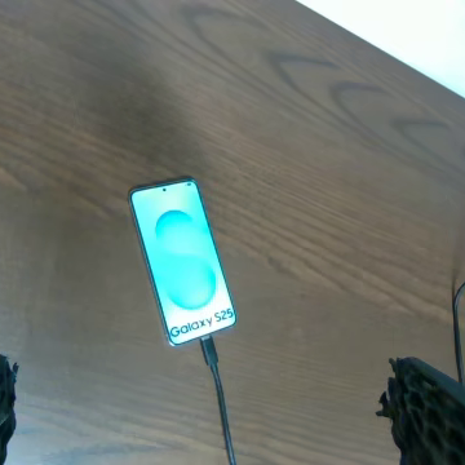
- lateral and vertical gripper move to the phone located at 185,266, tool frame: Left 1.5 centimeters, then down 12.6 centimeters
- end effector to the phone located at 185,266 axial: 26.4 centimeters
